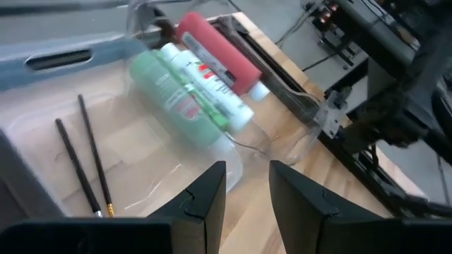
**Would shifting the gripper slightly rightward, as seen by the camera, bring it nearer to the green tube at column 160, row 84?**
no

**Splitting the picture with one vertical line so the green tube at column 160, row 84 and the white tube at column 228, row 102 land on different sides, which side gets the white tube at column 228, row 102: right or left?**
right

